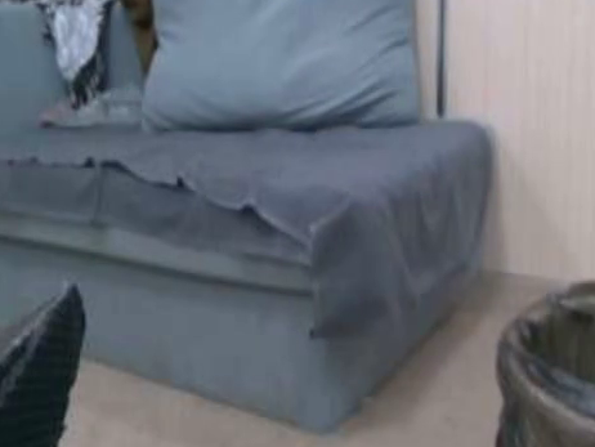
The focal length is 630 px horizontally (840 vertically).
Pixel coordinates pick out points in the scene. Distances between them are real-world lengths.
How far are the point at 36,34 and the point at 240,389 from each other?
1.20 meters

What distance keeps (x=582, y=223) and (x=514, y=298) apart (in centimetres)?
20.7

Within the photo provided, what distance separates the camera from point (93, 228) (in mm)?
1055

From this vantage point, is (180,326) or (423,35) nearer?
(180,326)

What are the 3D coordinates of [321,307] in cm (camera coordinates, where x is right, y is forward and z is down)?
(3.1, 80.3, 8.2)

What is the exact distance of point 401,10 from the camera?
4.817 ft

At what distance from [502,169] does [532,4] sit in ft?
0.92

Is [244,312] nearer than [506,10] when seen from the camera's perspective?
Yes

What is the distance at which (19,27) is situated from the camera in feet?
5.78

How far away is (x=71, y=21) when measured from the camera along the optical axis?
5.962 feet

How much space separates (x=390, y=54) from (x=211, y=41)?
15.99 inches

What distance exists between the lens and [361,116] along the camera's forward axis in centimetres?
138.9

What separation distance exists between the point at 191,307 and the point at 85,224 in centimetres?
22.1

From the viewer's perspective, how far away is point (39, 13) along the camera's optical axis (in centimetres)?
180.9

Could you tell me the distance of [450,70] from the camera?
150.8cm

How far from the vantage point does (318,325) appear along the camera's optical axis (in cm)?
81.1

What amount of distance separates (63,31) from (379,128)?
3.222ft

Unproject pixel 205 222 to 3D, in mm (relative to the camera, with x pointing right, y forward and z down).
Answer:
(-133, 914, 0)

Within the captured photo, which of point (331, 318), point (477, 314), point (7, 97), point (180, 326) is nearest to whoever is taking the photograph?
point (331, 318)

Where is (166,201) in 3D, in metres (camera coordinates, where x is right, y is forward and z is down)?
(-0.197, 0.953, -0.023)

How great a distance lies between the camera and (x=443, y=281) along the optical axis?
1.17m

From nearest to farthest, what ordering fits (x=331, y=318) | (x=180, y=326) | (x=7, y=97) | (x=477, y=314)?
(x=331, y=318)
(x=180, y=326)
(x=477, y=314)
(x=7, y=97)
